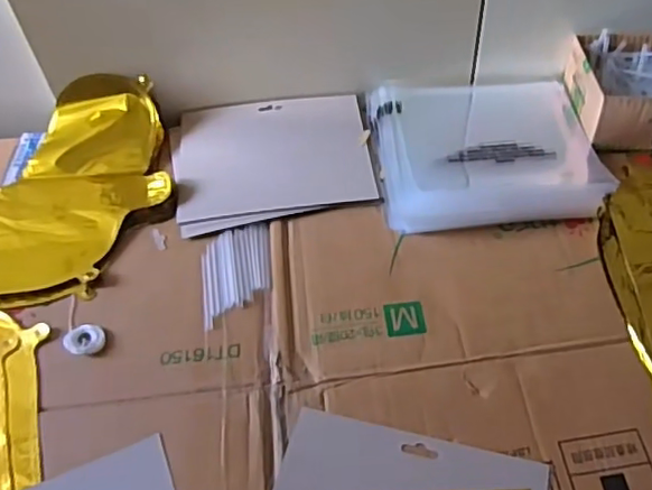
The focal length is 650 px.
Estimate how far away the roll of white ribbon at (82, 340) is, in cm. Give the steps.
Opposite edges: (62, 340), (107, 340)
Physical size ≈ 3.7 cm
Size in pixels = 107 - 62 = 45 px
Distance from the camera = focal length * physical size / size in pixels = 650 * 3.7 / 45 = 53.4 cm
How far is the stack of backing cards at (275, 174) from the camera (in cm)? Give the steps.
Opposite edges: (173, 179), (366, 140)
Physical size ≈ 20.5 cm
Size in pixels = sqrt((366 - 173)^2 + (179 - 140)^2) = 197 px
Distance from the camera = focal length * physical size / size in pixels = 650 * 20.5 / 197 = 67.6 cm
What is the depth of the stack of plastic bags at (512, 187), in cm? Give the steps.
Opposite edges: (383, 203), (618, 181)
Physical size ≈ 25.1 cm
Size in pixels = sqrt((618 - 383)^2 + (203 - 181)^2) = 236 px
Distance from the camera = focal length * physical size / size in pixels = 650 * 25.1 / 236 = 69.1 cm
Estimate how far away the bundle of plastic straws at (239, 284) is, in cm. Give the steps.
Opposite edges: (265, 224), (205, 330)
Physical size ≈ 10.9 cm
Size in pixels = sqrt((265 - 205)^2 + (330 - 224)^2) = 122 px
Distance from the camera = focal length * physical size / size in pixels = 650 * 10.9 / 122 = 58.1 cm
